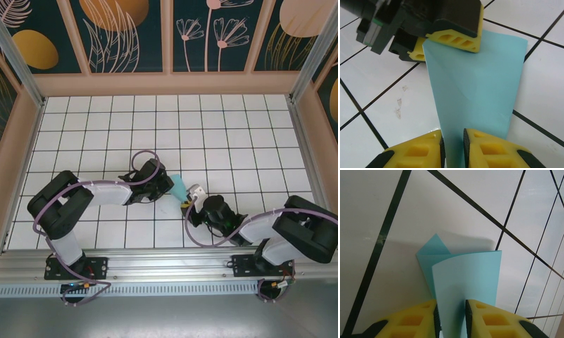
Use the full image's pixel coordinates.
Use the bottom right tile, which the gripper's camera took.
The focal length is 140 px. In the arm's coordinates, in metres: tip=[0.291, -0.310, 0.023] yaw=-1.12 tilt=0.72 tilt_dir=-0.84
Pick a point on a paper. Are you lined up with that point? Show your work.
Paper: at (468, 275)
Going straight down, the gripper lands at: (453, 305)
Error right in the image ≈ 0.014 m
Error up in the image ≈ 0.018 m
Image right, in the arm's axes = (cos(yaw), sin(yaw)) = (cos(-1.12), sin(-1.12)) = (0.436, -0.900)
Image up, in the arm's axes = (-sin(yaw), cos(yaw)) = (0.900, 0.436)
Move = error right · image right + error up · image up = 0.014 · (0.436, -0.900) + 0.018 · (0.900, 0.436) = (0.022, -0.005) m
New position = tip + move = (0.291, -0.310) + (0.022, -0.005) = (0.313, -0.315) m
Length of the move = √(0.022² + (-0.005)²) = 0.023 m
Lined up (within 0.02 m)? 0.023 ≥ 0.02, so no
